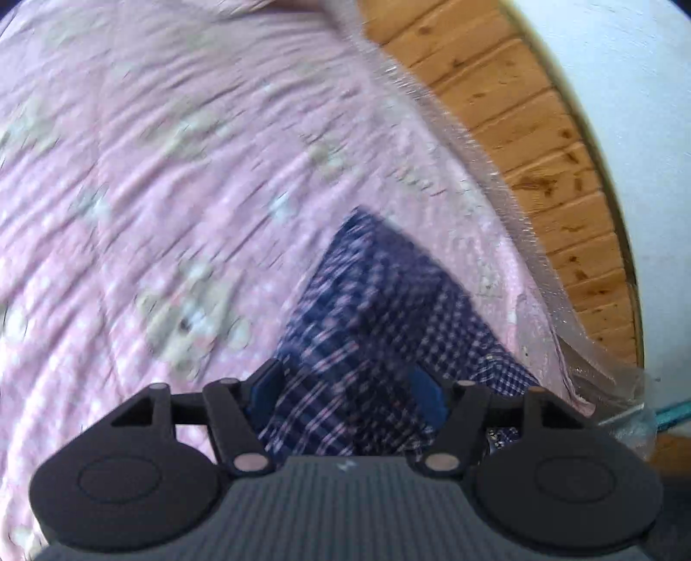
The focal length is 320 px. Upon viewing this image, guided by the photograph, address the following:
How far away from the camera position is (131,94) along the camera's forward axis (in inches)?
5.86

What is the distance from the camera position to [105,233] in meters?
0.131

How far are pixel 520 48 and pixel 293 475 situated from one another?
19.12 inches

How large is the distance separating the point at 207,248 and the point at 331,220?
0.342 ft

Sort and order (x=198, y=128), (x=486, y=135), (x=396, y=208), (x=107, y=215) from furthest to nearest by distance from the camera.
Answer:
(x=486, y=135)
(x=396, y=208)
(x=198, y=128)
(x=107, y=215)

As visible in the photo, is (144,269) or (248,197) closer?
(144,269)

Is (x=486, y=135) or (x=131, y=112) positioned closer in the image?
(x=131, y=112)

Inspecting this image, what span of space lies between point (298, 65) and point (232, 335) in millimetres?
281

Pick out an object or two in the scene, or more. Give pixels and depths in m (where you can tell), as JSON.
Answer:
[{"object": "dark blue checked garment", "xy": [372, 302]}, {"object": "white wall", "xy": [626, 86]}, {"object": "bed", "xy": [527, 242], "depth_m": 0.484}, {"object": "wooden plank floor", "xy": [540, 143], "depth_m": 0.369}, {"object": "pink patterned bedspread", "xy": [173, 173], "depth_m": 0.164}]

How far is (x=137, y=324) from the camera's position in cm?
13.4

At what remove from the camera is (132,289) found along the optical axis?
136mm

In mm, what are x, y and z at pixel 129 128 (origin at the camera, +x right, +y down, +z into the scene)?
(-136, -105, 147)

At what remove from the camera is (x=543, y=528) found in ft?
0.117

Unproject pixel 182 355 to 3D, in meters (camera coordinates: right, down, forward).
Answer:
(-0.083, 0.030, 0.147)

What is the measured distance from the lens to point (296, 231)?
218 millimetres

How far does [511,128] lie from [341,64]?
25.3 centimetres

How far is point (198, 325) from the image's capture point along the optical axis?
0.157m

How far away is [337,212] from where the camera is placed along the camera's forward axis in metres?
0.250
